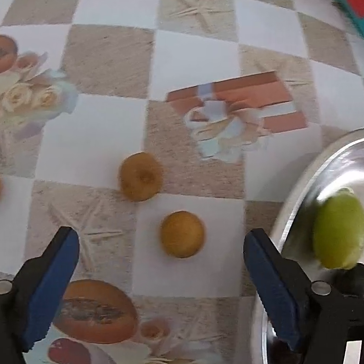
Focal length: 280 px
What's the minimum gripper opening that fits around the brown fruit at x=182, y=234, in millimetres? Best guess: 25 millimeters.
